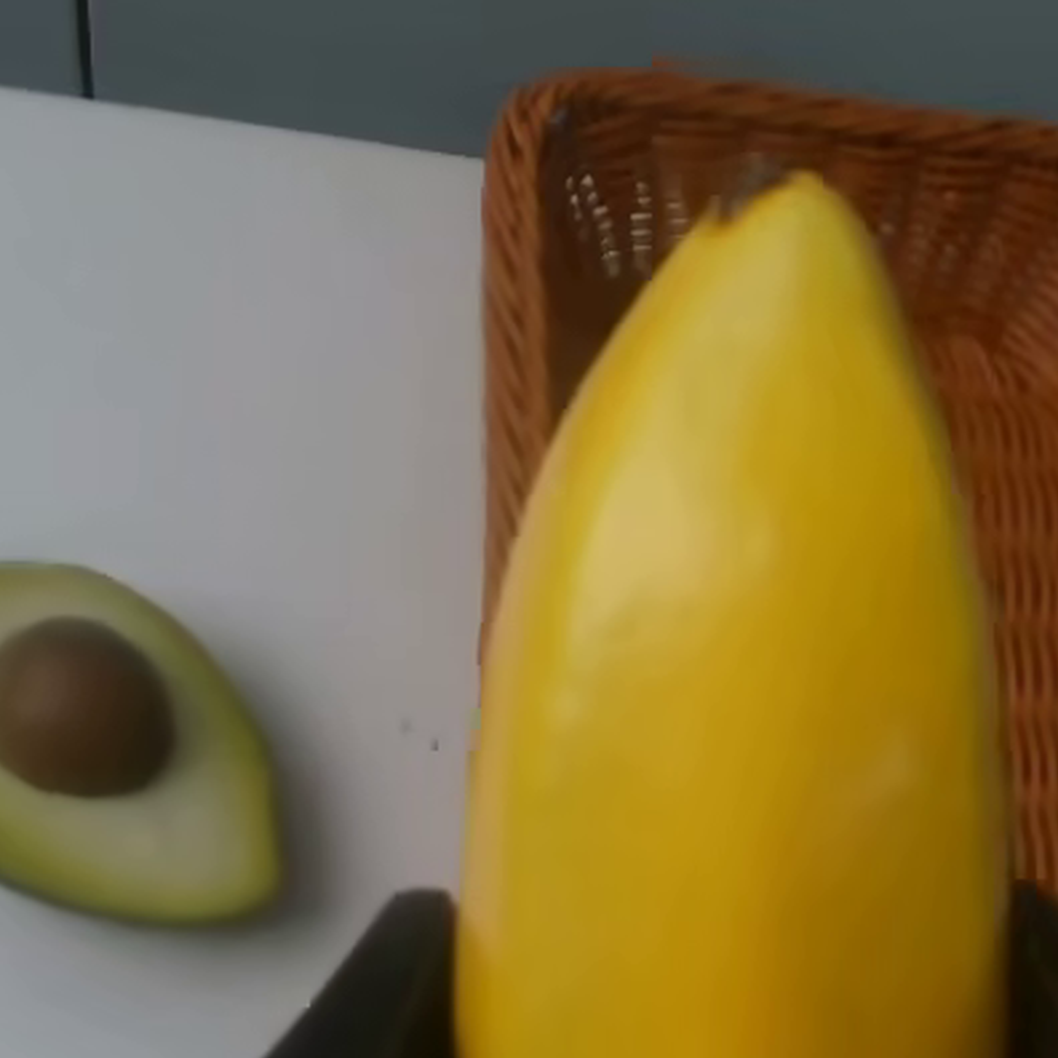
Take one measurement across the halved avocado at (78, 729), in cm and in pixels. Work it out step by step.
Actual size: about 7.2 cm
Endpoints: (78, 567), (78, 909)
Apparent size = 909 - 567 = 342 px
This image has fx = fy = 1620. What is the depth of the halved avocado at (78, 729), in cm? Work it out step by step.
Distance from the camera = focal length * actual size / apparent size = 1620 * 7.2 / 342 = 34.1 cm
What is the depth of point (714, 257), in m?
0.09
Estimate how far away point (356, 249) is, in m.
0.45
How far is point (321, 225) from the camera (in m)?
0.45
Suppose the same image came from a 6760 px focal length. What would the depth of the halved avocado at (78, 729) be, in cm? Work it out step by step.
Distance from the camera = focal length * actual size / apparent size = 6760 * 7.2 / 342 = 142.3 cm
